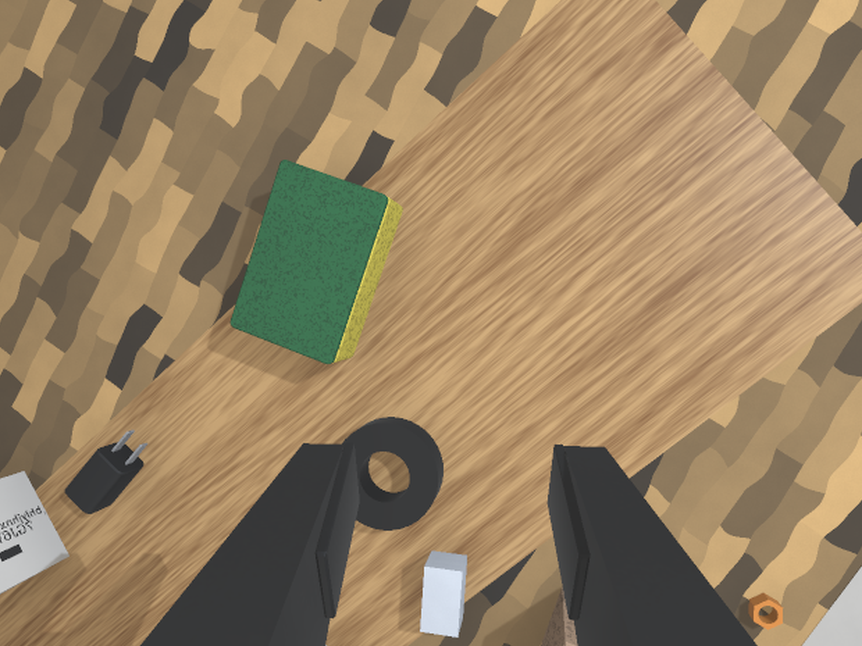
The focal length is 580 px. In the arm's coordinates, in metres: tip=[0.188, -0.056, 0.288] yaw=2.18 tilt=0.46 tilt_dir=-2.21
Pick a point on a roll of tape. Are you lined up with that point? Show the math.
Roll of tape: pixel (419, 463)
Where the gripper would land: (520, 349)
Gap right in the picture ≈ -0.059 m
Gap up in the picture ≈ -0.070 m
Picture right, in the arm's axes = (cos(yaw), sin(yaw)) = (cos(2.18), sin(2.18)) = (-0.572, 0.820)
Picture up, in the arm's axes = (-sin(yaw), cos(yaw)) = (-0.820, -0.572)
Move = gap right × picture right + gap up × picture up = -0.059 × (-0.572, 0.820) + (-0.070) × (-0.820, -0.572) = (0.091, -0.008) m
Goal = tip + move = (0.188, -0.056) + (0.091, -0.008) = (0.279, -0.064) m
Distance to move = √(0.091² + (-0.008)²) = 0.091 m
Lined up (within 0.02 m)? 0.091 ≥ 0.02, so no
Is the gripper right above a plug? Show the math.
Plug: pixel (104, 475)
Where the gripper would land: (520, 349)
Gap right in the picture ≈ -0.268 m
Gap up in the picture ≈ -0.089 m
Picture right, in the arm's axes = (cos(yaw), sin(yaw)) = (cos(2.18), sin(2.18)) = (-0.572, 0.820)
Picture up, in the arm's axes = (-sin(yaw), cos(yaw)) = (-0.820, -0.572)
Move = gap right × picture right + gap up × picture up = -0.268 × (-0.572, 0.820) + (-0.089) × (-0.820, -0.572) = (0.226, -0.169) m
Goal = tip + move = (0.188, -0.056) + (0.226, -0.169) = (0.414, -0.225) m
Distance to move = √(0.226² + (-0.169)²) = 0.282 m
Lined up (within 0.02 m)? 0.282 ≥ 0.02, so no
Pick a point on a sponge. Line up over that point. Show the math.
Sponge: pixel (316, 263)
Where the gripper would land: (520, 349)
Gap right in the picture ≈ -0.117 m
Gap up in the picture ≈ 0.050 m
Picture right, in the arm's axes = (cos(yaw), sin(yaw)) = (cos(2.18), sin(2.18)) = (-0.572, 0.820)
Picture up, in the arm's axes = (-sin(yaw), cos(yaw)) = (-0.820, -0.572)
Move = gap right × picture right + gap up × picture up = -0.117 × (-0.572, 0.820) + 0.050 × (-0.820, -0.572) = (0.026, -0.125) m
Goal = tip + move = (0.188, -0.056) + (0.026, -0.125) = (0.214, -0.181) m
Distance to move = √(0.026² + (-0.125)²) = 0.128 m
Lined up before the move (within 0.02 m)? 0.128 ≥ 0.02, so no
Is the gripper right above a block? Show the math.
Block: pixel (444, 593)
Where the gripper would land: (520, 349)
Gap right in the picture ≈ -0.042 m
Gap up in the picture ≈ -0.149 m
Picture right, in the arm's axes = (cos(yaw), sin(yaw)) = (cos(2.18), sin(2.18)) = (-0.572, 0.820)
Picture up, in the arm's axes = (-sin(yaw), cos(yaw)) = (-0.820, -0.572)
Move = gap right × picture right + gap up × picture up = -0.042 × (-0.572, 0.820) + (-0.149) × (-0.820, -0.572) = (0.146, 0.051) m
Goal = tip + move = (0.188, -0.056) + (0.146, 0.051) = (0.334, -0.005) m
Distance to move = √(0.146² + 0.051²) = 0.155 m
Lined up (within 0.02 m)? 0.155 ≥ 0.02, so no
